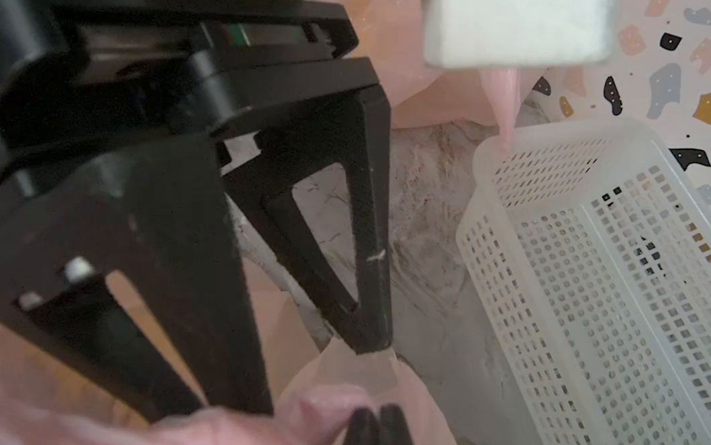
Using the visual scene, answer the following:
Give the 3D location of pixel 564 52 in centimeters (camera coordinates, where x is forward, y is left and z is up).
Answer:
(6.3, -3.1, 2.3)

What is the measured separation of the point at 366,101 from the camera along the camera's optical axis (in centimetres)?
13.5

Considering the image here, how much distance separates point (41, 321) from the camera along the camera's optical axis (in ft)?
0.344

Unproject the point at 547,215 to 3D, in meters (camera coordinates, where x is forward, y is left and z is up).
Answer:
(0.486, -0.210, 0.008)

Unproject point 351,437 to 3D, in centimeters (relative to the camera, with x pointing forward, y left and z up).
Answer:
(8.7, 0.1, -3.6)

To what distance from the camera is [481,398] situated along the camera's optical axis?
38.4 centimetres

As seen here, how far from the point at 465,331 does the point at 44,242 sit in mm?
363

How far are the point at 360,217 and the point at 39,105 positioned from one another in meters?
0.086

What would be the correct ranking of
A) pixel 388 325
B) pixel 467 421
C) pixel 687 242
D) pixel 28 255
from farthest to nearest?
1. pixel 687 242
2. pixel 467 421
3. pixel 388 325
4. pixel 28 255

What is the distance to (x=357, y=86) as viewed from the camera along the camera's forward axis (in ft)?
0.433

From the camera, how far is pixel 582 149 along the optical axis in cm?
42.8

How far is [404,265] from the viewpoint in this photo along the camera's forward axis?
407 millimetres

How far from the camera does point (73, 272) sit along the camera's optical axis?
9.4 cm

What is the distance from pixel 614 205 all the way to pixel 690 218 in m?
0.072

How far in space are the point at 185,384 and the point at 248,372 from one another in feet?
0.096

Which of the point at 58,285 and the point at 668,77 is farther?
the point at 668,77

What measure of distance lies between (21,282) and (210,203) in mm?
44

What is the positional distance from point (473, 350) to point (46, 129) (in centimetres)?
36.9

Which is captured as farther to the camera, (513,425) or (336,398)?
(513,425)

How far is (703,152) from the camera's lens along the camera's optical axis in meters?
0.455

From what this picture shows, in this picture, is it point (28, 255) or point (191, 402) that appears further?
point (191, 402)

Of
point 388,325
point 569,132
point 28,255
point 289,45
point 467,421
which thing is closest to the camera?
point 28,255

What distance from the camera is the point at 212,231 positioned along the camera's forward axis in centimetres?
8.6
